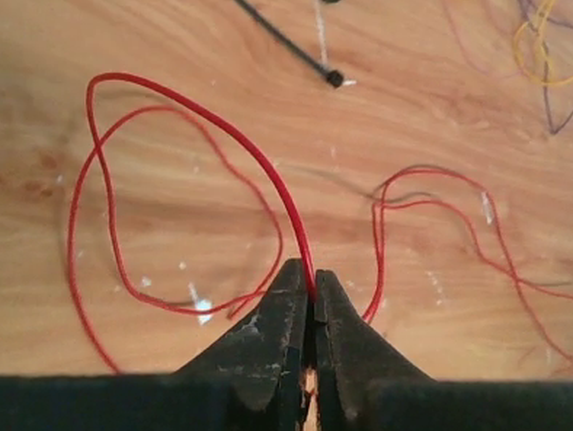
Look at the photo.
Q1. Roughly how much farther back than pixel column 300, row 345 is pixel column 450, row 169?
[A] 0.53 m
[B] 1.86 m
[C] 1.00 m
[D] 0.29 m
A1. D

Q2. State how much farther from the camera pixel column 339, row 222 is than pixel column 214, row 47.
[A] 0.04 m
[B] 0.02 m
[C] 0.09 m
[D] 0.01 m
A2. A

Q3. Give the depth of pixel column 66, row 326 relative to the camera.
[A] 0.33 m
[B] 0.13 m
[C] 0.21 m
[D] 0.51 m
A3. C

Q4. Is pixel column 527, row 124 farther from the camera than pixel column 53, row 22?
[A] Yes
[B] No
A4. A

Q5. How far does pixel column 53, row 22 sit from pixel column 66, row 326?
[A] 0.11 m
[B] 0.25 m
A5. A

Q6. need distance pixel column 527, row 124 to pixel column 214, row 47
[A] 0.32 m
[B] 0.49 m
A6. A

